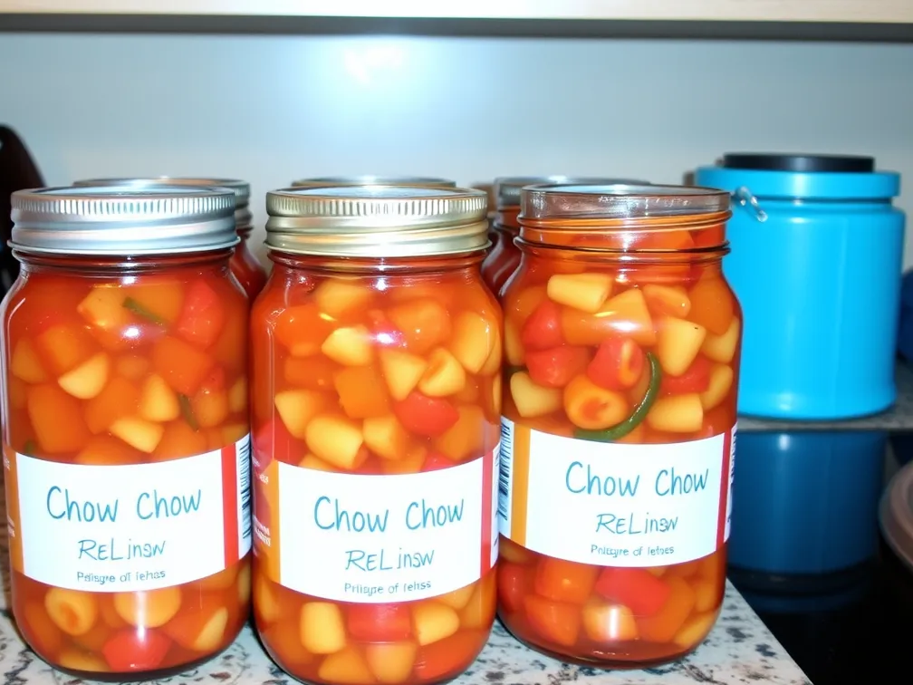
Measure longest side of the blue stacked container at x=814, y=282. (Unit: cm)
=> Approximately 13.3 cm
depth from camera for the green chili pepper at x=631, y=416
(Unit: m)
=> Approximately 0.519 m
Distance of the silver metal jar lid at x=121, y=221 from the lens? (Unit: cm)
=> Approximately 49.3 cm
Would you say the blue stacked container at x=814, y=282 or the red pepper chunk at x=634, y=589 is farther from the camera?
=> The blue stacked container
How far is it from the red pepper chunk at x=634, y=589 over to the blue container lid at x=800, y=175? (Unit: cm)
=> Approximately 30.3 cm
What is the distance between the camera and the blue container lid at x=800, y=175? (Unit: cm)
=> Approximately 74.8 cm
